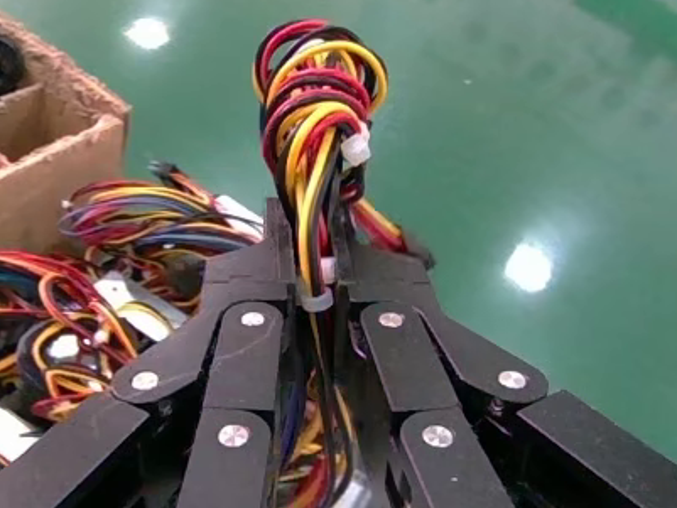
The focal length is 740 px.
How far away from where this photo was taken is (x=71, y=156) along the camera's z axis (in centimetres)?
51.7

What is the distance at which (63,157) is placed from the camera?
0.509 metres

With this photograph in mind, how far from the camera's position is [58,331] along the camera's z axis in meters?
0.363

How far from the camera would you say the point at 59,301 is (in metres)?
0.392

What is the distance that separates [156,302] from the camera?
18.92 inches
